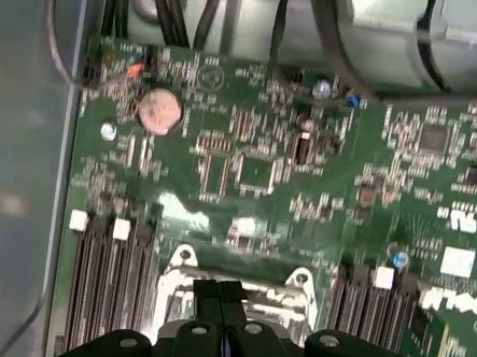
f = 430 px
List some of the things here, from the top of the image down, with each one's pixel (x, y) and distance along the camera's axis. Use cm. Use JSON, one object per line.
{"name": "black memory slot", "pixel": [144, 233], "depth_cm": 18.8}
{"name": "black memory slot", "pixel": [124, 252], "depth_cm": 20.6}
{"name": "black memory slot", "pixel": [81, 258], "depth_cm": 20.9}
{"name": "black memory slot", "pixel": [132, 260], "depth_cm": 20.7}
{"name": "black memory slot", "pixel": [358, 287], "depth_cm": 19.4}
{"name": "black memory slot", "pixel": [337, 294], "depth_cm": 19.6}
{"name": "black memory slot", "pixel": [378, 301], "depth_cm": 19.3}
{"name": "black memory slot", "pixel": [403, 303], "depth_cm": 19.1}
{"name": "black memory slot", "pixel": [82, 317], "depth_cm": 21.3}

